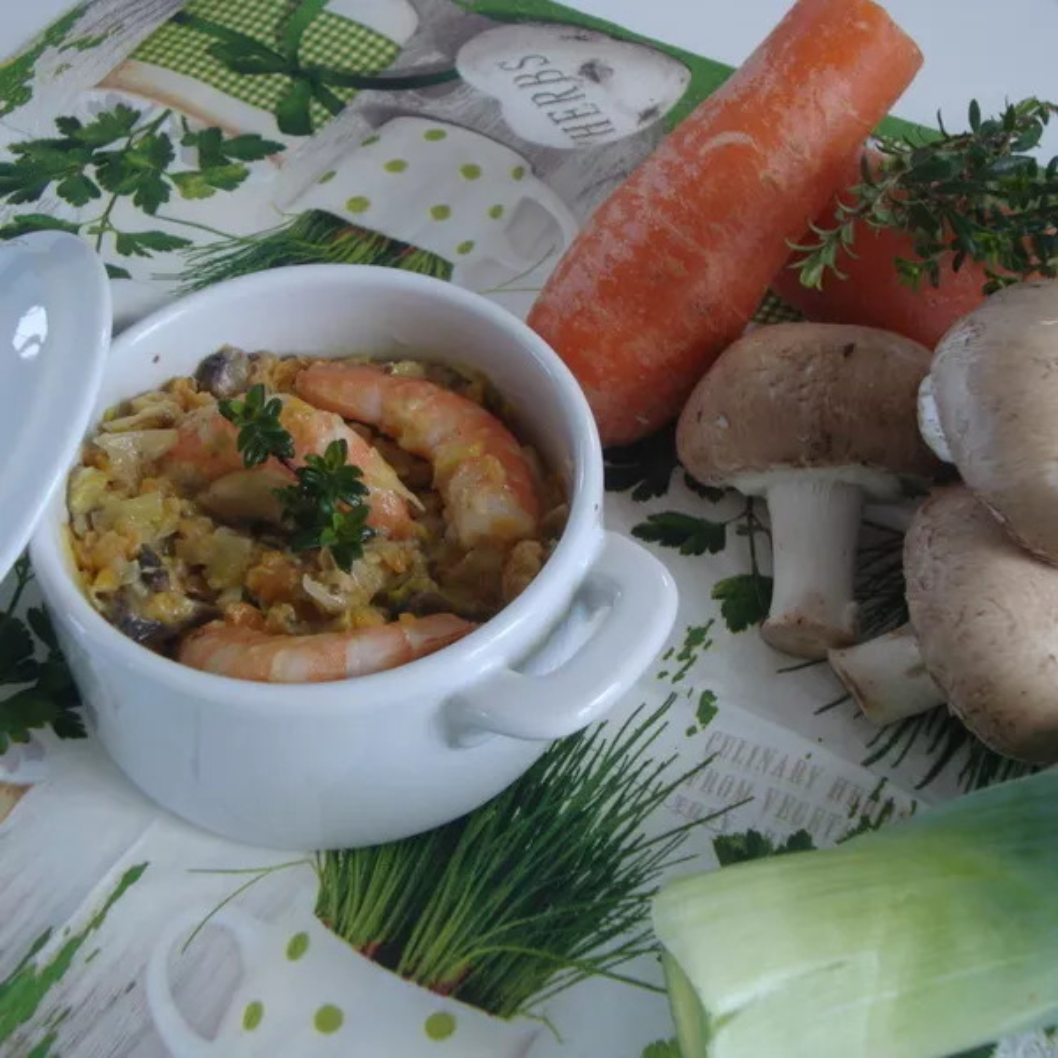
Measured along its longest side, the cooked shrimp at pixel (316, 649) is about 0.047m.
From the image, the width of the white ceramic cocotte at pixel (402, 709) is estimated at 0.098m.
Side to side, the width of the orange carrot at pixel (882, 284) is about 0.034m.
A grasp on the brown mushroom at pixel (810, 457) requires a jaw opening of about 0.048m.
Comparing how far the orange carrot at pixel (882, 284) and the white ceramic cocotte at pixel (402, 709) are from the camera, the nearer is the white ceramic cocotte.
